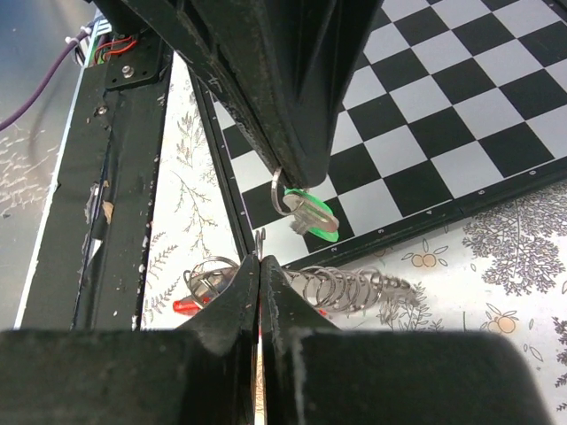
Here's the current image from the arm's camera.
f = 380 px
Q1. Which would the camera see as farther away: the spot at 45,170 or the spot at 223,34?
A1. the spot at 45,170

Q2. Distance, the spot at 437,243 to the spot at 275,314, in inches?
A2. 9.0 in

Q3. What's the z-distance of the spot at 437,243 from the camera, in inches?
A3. 11.2 in

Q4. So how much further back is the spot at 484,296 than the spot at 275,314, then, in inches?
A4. 6.9 in

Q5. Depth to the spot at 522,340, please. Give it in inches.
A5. 9.8 in

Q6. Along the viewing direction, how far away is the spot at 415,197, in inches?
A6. 11.1 in

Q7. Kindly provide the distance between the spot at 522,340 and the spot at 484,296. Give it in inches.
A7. 1.3 in

